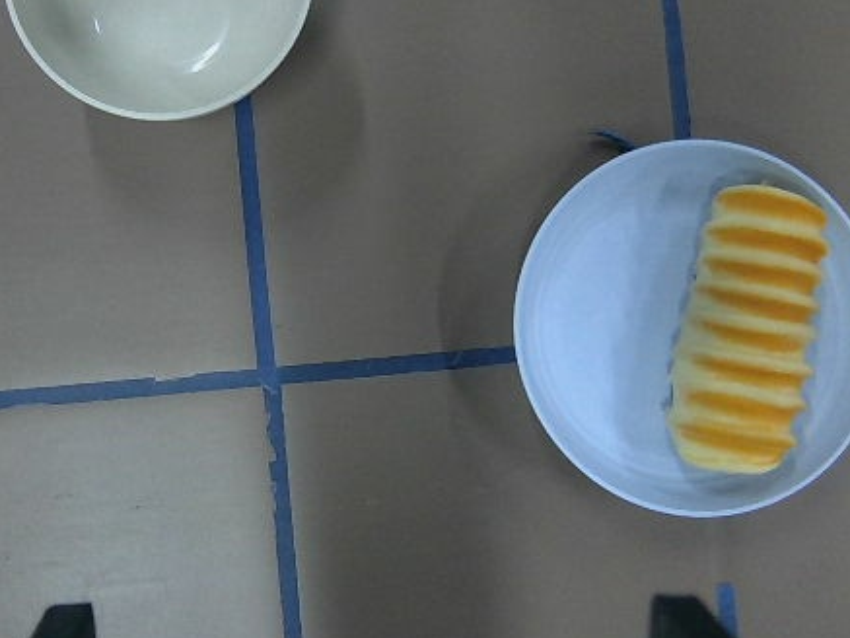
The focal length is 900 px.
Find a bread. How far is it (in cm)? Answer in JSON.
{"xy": [747, 329], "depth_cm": 46.3}
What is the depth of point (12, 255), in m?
0.500
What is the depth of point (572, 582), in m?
0.500
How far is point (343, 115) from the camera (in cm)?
50.5
